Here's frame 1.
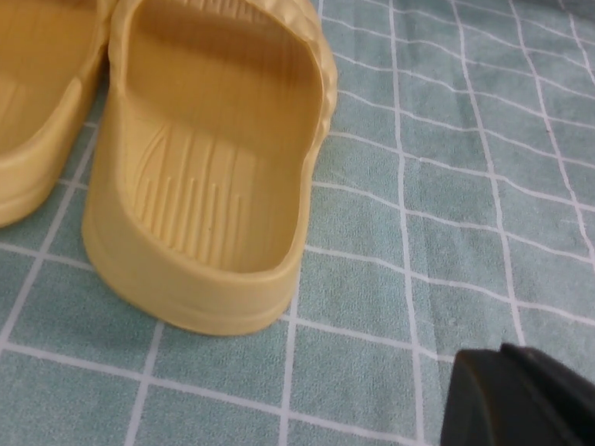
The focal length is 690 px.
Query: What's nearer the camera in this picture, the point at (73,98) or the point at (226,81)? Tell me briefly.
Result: the point at (73,98)
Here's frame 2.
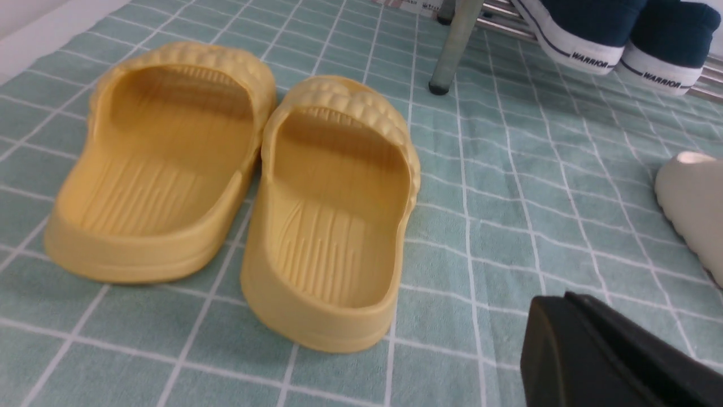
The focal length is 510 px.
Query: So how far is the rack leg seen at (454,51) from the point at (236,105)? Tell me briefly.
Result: Estimated: 22.4 cm.
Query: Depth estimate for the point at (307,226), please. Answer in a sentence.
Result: It's roughly 29.4 cm from the lens.
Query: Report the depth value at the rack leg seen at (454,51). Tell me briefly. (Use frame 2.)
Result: Looks like 48.2 cm.
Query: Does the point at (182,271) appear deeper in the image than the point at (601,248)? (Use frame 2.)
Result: no
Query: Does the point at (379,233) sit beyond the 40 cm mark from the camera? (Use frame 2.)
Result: no
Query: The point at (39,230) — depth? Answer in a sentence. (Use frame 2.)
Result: Its depth is about 26.5 cm.
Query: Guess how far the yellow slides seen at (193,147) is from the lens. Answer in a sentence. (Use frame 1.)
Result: The yellow slides seen at (193,147) sit about 28.9 cm away.
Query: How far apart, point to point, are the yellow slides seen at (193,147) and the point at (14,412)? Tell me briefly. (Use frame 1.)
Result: Somewhere around 13.1 cm.
